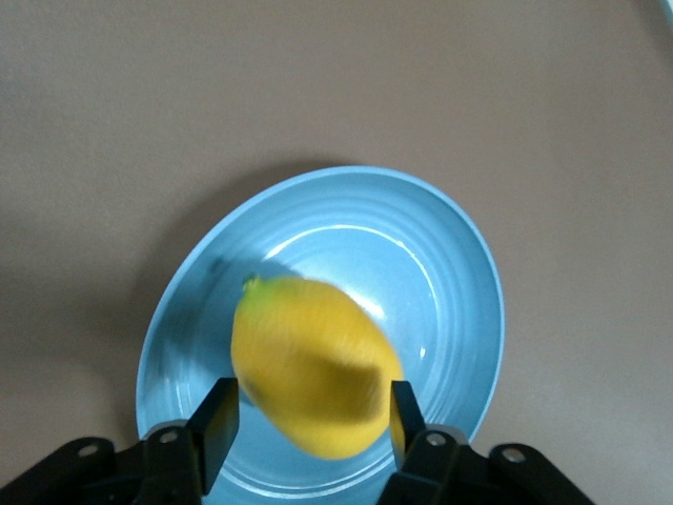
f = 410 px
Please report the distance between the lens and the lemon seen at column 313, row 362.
14.9 centimeters
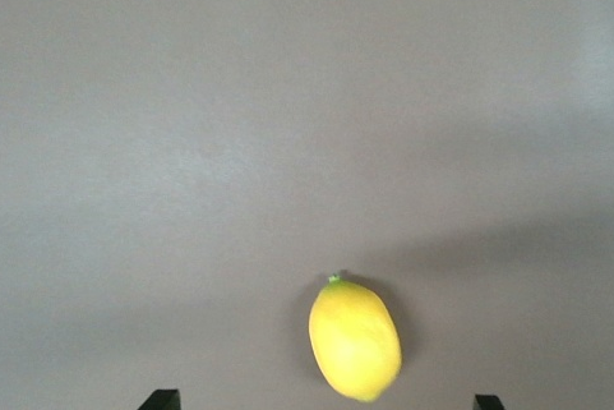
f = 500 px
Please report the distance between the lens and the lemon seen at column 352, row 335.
34.4 centimeters
